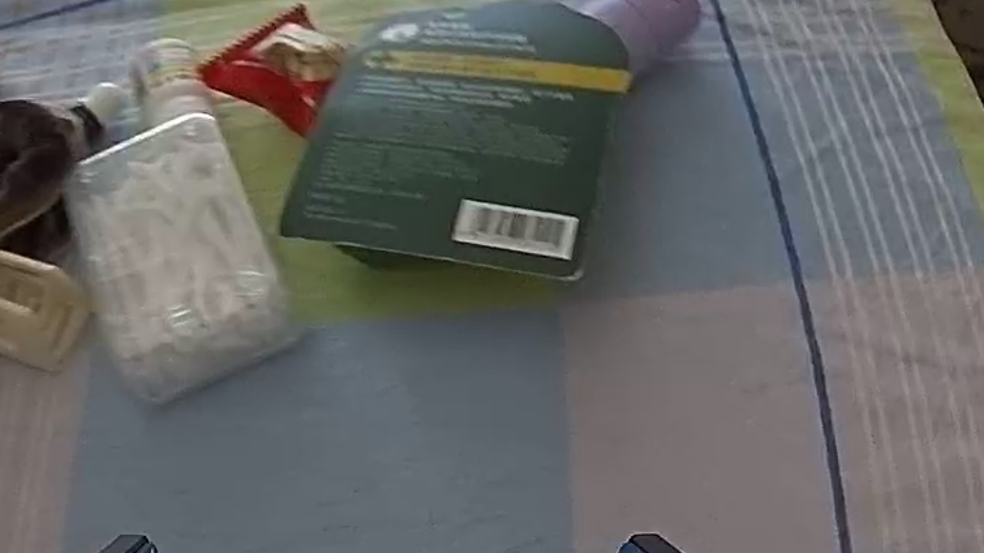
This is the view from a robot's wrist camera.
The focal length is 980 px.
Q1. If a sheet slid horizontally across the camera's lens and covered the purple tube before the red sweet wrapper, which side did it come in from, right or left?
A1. right

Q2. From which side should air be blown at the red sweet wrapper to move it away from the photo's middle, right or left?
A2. right

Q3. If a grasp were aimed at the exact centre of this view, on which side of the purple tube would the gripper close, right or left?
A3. left

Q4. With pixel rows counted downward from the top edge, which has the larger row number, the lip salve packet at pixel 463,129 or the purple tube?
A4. the lip salve packet

